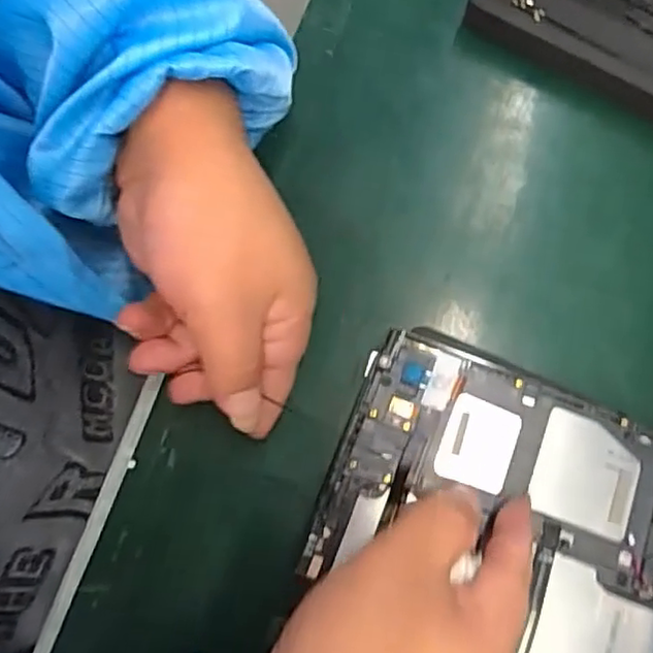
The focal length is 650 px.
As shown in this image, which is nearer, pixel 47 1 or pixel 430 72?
pixel 47 1

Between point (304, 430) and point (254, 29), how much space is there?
17.2cm

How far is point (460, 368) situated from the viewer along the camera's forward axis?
0.272m

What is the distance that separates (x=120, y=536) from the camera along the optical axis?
0.298 metres

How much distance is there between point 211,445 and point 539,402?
144 millimetres

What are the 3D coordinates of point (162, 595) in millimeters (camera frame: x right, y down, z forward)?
(-64, 108, 292)

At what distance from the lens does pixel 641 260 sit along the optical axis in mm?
306

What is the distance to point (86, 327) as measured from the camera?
12.49 inches

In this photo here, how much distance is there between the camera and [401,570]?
207 mm

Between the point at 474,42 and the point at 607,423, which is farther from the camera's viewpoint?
the point at 474,42

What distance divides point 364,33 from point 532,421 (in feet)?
0.735

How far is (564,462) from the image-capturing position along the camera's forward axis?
263mm

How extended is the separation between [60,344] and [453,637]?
200mm

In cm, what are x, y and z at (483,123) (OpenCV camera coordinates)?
(8.3, -10.7, 32.2)

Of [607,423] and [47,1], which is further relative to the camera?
[607,423]

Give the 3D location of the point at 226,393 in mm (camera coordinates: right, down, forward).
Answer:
(-36, 24, 259)

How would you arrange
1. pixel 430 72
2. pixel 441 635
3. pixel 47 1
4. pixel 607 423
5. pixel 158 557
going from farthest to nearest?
pixel 430 72
pixel 158 557
pixel 607 423
pixel 47 1
pixel 441 635

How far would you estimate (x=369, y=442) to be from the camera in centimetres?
27.1

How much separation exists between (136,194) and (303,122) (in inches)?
4.04

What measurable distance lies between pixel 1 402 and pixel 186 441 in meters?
0.076

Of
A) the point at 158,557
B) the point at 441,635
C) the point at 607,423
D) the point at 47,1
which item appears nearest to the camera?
the point at 441,635

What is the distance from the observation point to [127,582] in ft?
0.966

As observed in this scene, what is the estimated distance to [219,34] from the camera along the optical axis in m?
0.233
